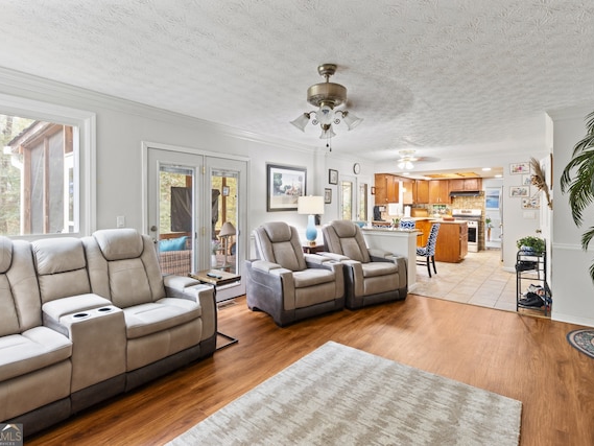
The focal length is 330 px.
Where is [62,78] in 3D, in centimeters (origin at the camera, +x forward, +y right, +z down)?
(271, -196, -120)

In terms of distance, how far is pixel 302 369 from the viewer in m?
2.63

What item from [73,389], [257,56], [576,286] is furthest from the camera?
[576,286]

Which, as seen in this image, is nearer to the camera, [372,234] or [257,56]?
[257,56]

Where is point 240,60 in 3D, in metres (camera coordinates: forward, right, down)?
(2.38, -0.41, -1.18)

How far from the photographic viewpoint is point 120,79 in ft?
9.03

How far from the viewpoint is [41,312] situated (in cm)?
234

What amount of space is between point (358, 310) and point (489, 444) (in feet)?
7.47

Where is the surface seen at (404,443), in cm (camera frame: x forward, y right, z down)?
(184, 59, 122)

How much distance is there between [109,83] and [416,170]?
6067 mm

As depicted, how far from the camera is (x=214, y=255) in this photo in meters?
4.31

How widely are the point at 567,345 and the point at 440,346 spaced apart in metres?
1.17

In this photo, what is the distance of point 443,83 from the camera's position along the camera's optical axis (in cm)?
282

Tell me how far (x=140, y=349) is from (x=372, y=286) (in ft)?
9.12

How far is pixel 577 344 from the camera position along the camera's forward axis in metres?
3.12

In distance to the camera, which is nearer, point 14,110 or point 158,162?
point 14,110

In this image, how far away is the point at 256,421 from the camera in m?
1.99

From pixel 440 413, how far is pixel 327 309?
6.16 ft

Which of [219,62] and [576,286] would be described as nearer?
[219,62]

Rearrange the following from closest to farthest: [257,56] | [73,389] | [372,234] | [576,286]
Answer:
[73,389] → [257,56] → [576,286] → [372,234]

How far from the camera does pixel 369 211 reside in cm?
773

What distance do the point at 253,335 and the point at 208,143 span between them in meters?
2.41

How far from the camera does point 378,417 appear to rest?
2058 mm
